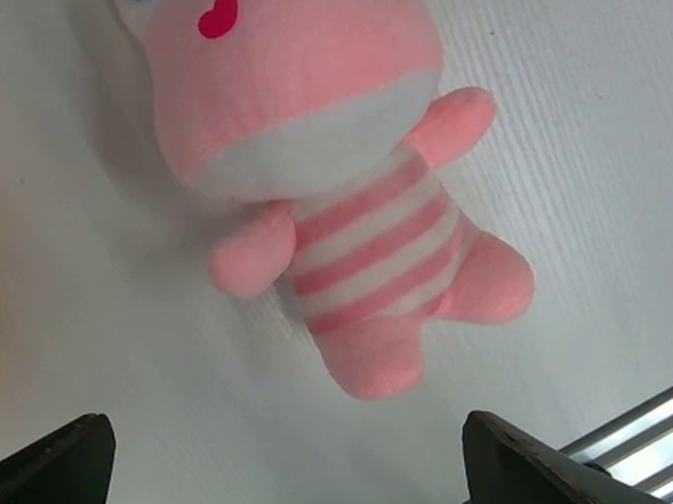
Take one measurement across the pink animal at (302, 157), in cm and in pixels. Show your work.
Actual span ≈ 12.5 cm
Endpoints: (198, 190), (491, 99)
Apparent span = √((491 − 198)² + (190 − 99)²) = 307 px
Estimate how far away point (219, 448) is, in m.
0.34
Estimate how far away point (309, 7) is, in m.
0.21
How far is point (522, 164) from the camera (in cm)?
31.9
